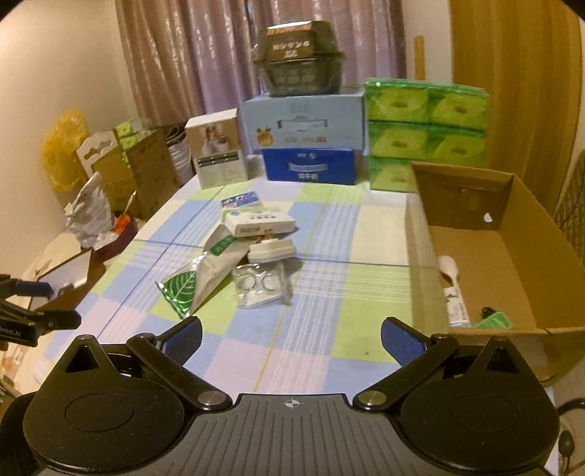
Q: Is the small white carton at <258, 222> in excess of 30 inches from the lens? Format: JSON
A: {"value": false}
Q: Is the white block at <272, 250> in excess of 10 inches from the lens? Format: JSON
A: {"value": true}
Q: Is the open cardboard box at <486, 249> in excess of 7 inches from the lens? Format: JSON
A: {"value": true}
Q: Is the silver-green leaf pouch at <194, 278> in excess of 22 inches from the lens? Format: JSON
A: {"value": false}
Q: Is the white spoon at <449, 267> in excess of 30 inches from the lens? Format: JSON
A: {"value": false}
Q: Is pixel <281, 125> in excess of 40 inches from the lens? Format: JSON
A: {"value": false}
